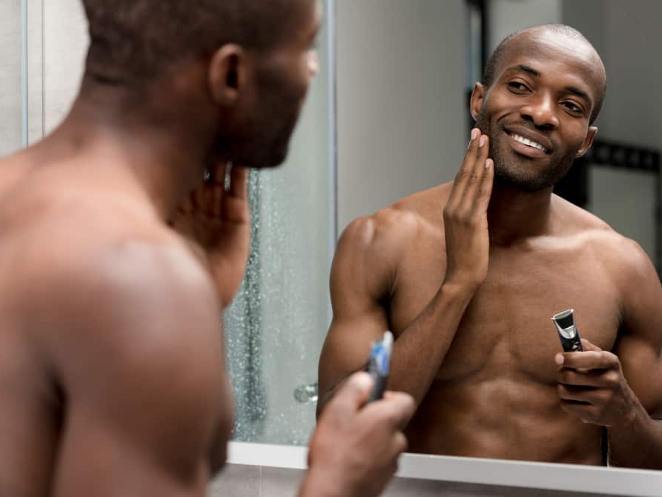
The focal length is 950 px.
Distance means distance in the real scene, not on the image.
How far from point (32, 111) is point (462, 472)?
43.4 inches

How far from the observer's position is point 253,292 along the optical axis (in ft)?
5.59

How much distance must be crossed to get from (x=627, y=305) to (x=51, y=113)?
1.15 meters

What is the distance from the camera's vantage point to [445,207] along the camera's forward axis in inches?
53.5

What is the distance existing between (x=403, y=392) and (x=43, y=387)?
84 centimetres

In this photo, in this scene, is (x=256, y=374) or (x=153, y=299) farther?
(x=256, y=374)

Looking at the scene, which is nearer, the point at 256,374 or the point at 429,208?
the point at 429,208

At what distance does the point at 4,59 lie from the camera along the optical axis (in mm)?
1926

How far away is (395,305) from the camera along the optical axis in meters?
1.41

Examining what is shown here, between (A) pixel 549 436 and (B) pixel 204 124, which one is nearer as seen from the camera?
(B) pixel 204 124

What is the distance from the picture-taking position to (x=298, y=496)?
2.21 ft

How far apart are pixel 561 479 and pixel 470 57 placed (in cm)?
63

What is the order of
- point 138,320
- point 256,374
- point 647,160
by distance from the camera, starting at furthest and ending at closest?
point 256,374 → point 647,160 → point 138,320

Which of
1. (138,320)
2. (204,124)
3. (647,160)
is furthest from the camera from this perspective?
(647,160)

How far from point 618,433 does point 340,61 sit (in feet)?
2.39

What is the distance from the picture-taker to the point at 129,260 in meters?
0.54

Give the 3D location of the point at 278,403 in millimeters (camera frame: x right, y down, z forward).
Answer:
(-92, 271, 1666)

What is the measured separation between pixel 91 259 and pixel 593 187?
99 cm

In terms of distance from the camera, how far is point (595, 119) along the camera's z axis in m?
1.37

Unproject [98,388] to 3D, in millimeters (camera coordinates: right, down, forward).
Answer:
(-130, 79, 534)

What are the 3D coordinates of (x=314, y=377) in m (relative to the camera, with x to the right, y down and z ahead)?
(-0.03, 0.22, 1.60)

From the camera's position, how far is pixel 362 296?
1430 millimetres

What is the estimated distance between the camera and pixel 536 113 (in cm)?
134
